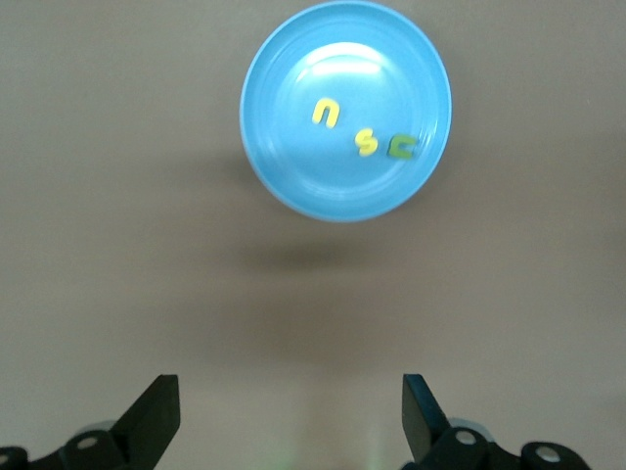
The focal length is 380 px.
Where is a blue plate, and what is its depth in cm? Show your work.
Pixel: (346, 108)
Endpoints: (240, 111), (450, 111)
Apparent size = 450 − 240 = 210 px
True size ≈ 19.5 cm
Distance from the camera = focal length × true size / apparent size = 380 × 19.5 / 210 = 35.3 cm
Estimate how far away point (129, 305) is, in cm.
45.3
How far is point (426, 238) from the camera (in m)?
0.427
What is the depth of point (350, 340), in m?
0.476
